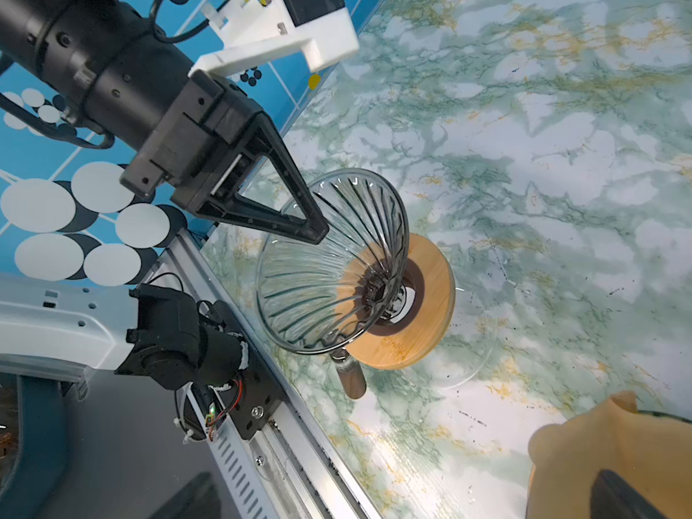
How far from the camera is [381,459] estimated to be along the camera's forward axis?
0.362m

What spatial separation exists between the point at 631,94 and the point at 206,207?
0.406m

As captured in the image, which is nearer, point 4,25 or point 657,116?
point 4,25

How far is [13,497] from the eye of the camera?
0.589 meters

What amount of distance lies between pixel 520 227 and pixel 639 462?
0.898 feet

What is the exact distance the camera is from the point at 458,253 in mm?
398

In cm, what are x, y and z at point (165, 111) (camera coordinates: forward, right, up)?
(21.7, -9.1, 7.1)

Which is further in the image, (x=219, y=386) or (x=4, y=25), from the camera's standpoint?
(x=219, y=386)

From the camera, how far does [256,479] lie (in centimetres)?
44.0

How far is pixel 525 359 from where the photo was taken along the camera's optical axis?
12.49 inches

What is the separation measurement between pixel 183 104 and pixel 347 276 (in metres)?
0.141

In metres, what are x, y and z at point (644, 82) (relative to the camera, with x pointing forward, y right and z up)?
(0.346, 0.302, 0.169)

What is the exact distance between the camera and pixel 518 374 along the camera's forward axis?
316mm

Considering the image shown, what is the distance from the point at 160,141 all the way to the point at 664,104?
0.421 meters

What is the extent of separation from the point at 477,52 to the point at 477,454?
18.15 inches

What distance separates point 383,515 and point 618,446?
0.890ft

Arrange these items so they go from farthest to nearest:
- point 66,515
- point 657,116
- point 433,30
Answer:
point 66,515
point 433,30
point 657,116

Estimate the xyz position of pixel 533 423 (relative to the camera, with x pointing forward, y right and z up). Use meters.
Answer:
(0.295, 0.160, -0.131)

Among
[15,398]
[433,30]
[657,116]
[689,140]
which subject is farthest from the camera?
[15,398]

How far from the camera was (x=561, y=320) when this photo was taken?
31.1cm

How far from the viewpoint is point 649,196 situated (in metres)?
0.305

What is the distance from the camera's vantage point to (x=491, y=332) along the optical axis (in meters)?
0.345

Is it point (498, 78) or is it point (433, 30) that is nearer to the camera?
point (498, 78)
